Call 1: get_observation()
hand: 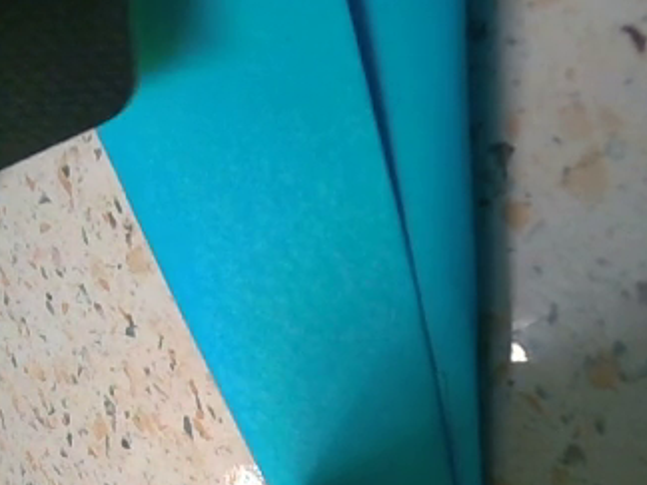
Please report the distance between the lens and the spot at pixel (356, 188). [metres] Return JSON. {"answer_m": 0.072}
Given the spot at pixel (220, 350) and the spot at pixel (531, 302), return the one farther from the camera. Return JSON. {"answer": "spot at pixel (220, 350)"}
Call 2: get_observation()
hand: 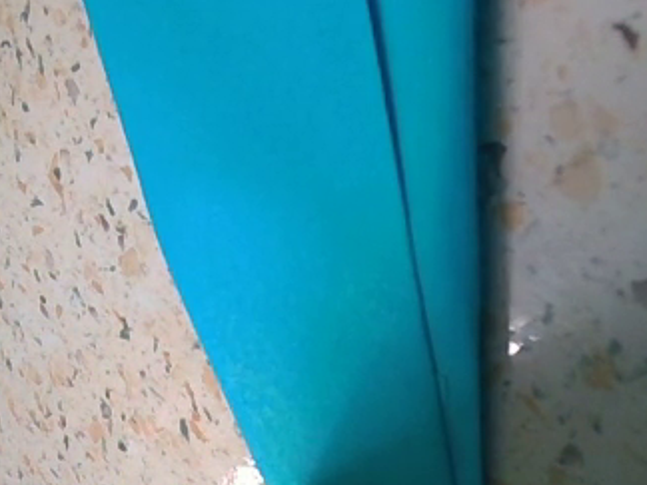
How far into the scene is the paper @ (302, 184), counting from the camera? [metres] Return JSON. {"answer_m": 0.076}
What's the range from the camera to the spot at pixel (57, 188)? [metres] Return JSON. {"answer_m": 0.118}
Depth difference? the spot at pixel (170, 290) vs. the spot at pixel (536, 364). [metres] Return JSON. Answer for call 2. {"answer_m": 0.035}
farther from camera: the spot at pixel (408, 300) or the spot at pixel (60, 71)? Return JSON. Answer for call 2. {"answer": "spot at pixel (60, 71)"}
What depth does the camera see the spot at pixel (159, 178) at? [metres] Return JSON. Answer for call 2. {"answer_m": 0.092}
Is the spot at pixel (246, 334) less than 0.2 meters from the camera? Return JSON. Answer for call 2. {"answer": true}
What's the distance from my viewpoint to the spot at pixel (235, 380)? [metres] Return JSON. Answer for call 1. {"answer_m": 0.093}
